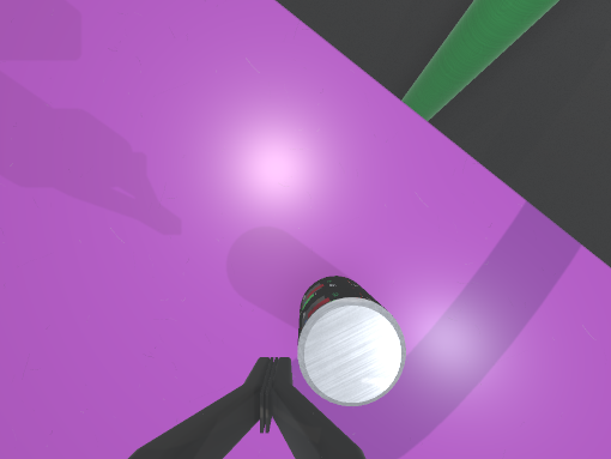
claw tip to the can distance (mm): 66
fingertip-to-spot at (573,348) lateral offset (mm): right: 268
left or right from the fingertips to the spot at (428,216): right
